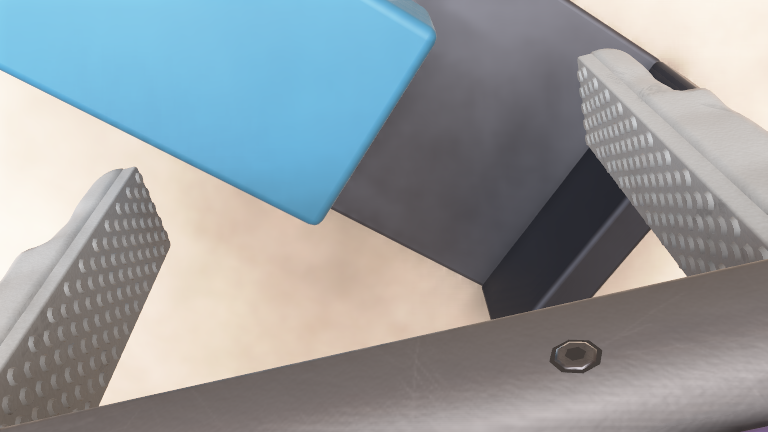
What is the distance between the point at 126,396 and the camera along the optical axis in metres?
0.293

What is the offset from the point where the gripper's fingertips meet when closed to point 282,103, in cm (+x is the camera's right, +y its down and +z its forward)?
(-1.9, -1.2, -1.0)

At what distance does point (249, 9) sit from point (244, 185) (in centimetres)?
4.4

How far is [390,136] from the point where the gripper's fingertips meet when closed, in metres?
0.059

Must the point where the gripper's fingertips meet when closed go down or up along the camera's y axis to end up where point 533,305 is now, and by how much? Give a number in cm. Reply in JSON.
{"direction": "down", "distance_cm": 4.3}

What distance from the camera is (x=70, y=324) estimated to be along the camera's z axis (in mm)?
136

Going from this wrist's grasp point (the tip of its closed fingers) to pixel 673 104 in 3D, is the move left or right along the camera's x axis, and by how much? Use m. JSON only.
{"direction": "right", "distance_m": 0.059}

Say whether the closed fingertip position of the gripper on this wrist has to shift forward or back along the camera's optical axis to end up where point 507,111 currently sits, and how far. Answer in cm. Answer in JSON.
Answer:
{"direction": "forward", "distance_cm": 5.5}

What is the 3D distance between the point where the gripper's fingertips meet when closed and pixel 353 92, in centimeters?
1.8

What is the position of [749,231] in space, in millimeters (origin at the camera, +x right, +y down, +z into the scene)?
(49, 2, 99)

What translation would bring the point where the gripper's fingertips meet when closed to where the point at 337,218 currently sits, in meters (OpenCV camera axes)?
(-0.011, 0.016, 0.074)

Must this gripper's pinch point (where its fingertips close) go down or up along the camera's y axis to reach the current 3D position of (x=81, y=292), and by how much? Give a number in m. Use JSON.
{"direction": "down", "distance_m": 0.030}

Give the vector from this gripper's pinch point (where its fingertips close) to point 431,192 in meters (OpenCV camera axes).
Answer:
(0.022, 0.007, 0.068)

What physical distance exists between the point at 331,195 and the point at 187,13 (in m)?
0.055

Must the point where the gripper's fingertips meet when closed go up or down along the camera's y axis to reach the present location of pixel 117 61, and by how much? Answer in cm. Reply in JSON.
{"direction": "up", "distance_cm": 2.0}

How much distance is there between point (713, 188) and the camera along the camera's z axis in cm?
10.9

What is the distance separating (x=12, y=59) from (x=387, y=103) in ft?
0.285

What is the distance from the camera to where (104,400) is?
0.293 metres

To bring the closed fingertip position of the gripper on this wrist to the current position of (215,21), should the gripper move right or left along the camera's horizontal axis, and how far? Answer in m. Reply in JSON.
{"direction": "left", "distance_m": 0.033}

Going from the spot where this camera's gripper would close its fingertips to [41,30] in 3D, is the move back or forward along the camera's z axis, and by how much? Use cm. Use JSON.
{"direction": "back", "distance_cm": 2.0}
